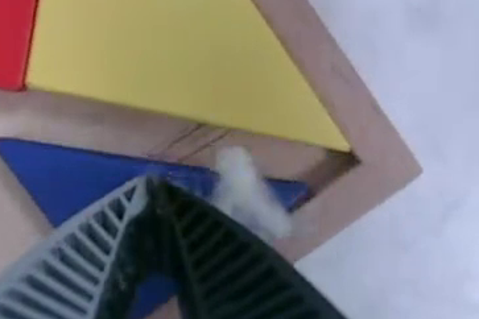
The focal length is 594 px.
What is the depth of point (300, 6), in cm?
12.9
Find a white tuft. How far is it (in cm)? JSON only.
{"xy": [247, 191], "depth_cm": 12.9}
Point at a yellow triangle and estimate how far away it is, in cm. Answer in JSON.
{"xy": [149, 12], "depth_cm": 12.7}
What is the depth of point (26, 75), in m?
0.126
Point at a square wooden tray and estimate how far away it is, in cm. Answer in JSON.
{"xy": [297, 39], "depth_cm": 12.9}
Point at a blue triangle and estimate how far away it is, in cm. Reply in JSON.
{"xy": [63, 167], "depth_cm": 13.1}
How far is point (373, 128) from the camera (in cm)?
13.0
